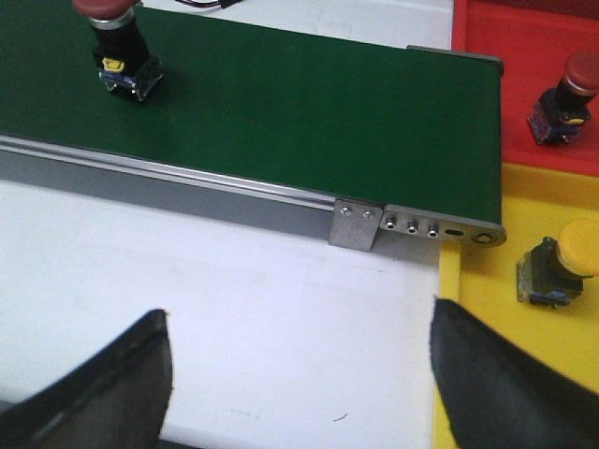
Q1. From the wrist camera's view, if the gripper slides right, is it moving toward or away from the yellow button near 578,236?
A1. Toward.

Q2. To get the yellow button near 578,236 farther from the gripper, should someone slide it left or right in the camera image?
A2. Right.

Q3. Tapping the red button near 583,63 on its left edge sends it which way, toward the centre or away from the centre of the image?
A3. Away from the centre.

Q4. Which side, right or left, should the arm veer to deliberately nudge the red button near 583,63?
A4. Right.

